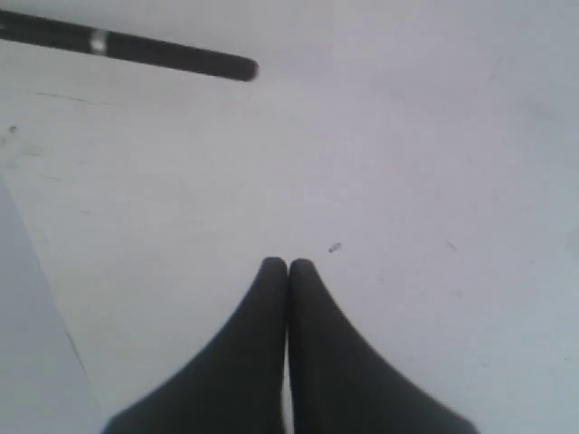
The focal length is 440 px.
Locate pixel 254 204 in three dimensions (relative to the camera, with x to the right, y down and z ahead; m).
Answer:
(-0.016, 0.004, 0.206)

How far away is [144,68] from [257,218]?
0.268 feet

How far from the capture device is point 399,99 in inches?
7.48

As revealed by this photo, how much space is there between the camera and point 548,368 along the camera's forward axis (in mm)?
224

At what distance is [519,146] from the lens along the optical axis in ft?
0.633

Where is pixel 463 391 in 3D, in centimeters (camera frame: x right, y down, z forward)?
(9.0, 10.0, 23.2)

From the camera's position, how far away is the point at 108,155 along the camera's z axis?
0.203 metres

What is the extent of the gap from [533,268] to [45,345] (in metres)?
0.245

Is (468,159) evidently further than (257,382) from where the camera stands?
Yes

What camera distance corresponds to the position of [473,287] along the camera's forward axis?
0.700ft

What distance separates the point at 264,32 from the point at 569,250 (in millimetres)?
167

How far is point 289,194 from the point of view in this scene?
0.670ft

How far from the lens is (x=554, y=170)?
195 mm

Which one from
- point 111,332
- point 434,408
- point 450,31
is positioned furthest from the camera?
point 111,332

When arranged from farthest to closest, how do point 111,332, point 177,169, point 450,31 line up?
point 111,332 → point 177,169 → point 450,31

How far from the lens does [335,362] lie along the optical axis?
0.074m

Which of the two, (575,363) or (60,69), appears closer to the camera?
(60,69)

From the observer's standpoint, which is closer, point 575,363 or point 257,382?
point 257,382

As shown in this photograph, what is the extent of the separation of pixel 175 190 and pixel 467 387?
0.177m

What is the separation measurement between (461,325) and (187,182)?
0.491 ft

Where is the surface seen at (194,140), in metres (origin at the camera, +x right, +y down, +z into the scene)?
(-0.042, -0.025, 0.199)

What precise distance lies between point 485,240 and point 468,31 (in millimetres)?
92

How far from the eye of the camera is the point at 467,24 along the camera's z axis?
0.593ft
